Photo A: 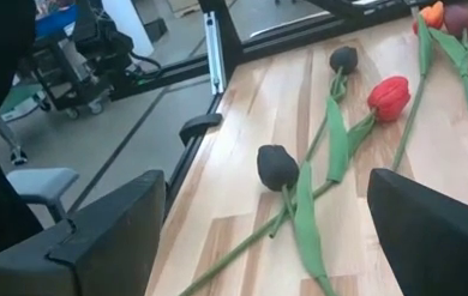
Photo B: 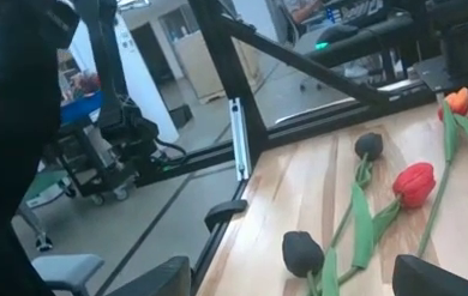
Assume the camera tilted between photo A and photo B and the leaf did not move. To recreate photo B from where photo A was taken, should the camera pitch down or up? Up.
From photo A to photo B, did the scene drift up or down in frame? Down.
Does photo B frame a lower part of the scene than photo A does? No.
